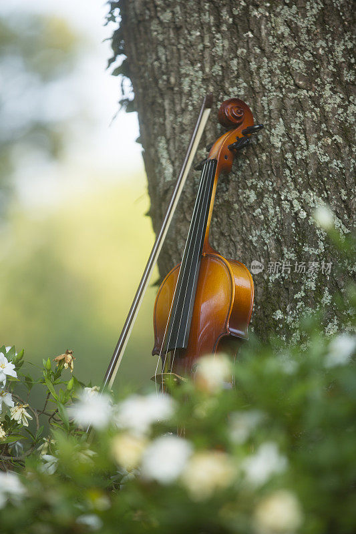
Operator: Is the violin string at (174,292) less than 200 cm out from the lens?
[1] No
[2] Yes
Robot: [2] Yes
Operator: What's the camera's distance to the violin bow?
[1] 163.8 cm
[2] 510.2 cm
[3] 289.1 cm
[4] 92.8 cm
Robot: [4] 92.8 cm
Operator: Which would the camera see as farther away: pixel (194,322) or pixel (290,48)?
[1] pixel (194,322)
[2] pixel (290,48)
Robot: [2] pixel (290,48)
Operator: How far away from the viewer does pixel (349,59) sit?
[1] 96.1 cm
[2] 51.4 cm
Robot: [1] 96.1 cm
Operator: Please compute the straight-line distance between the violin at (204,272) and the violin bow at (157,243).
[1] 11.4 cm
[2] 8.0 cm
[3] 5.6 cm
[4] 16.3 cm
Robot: [1] 11.4 cm
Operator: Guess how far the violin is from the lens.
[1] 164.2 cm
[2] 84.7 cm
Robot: [2] 84.7 cm
